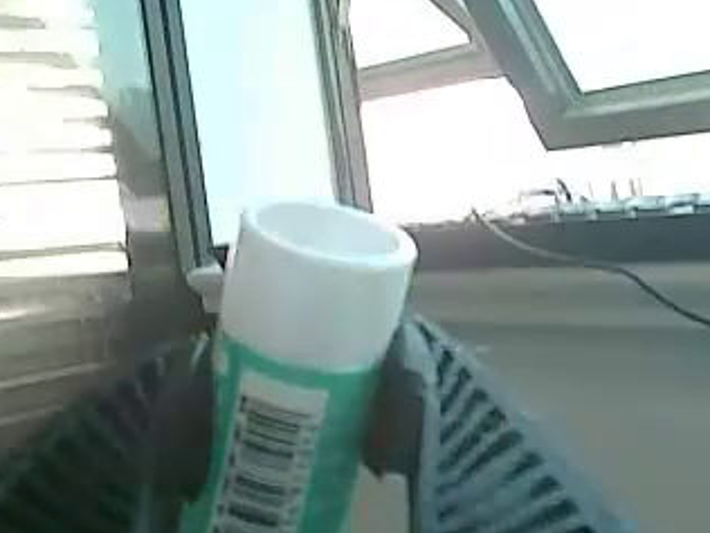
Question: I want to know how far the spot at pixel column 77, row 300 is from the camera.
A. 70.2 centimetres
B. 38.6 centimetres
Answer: A

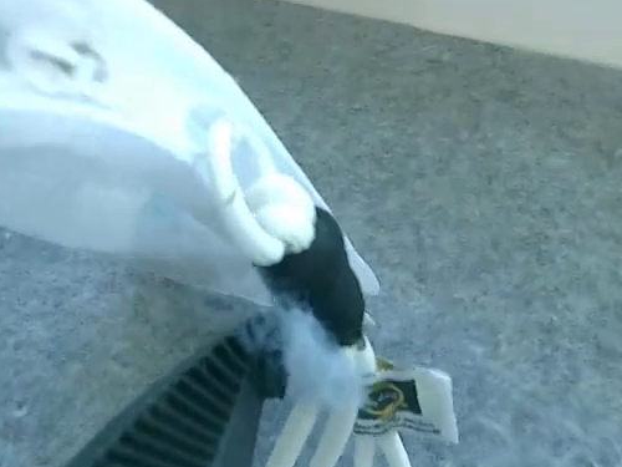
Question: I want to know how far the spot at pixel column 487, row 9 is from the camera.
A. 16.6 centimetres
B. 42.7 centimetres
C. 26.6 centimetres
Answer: B

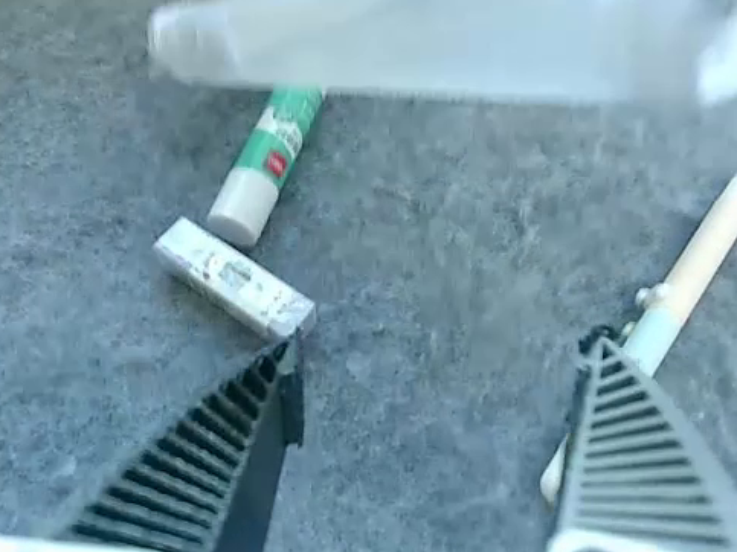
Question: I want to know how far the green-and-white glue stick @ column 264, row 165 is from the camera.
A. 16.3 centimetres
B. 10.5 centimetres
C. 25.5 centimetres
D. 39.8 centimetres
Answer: C

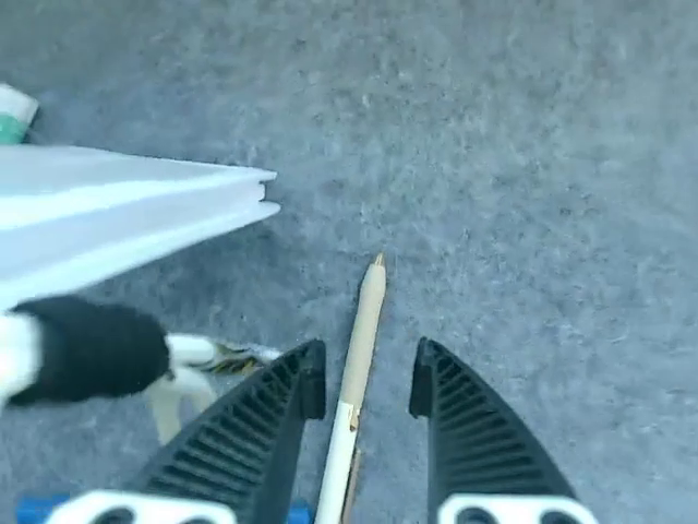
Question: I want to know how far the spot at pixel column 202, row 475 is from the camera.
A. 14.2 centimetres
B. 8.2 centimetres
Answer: B

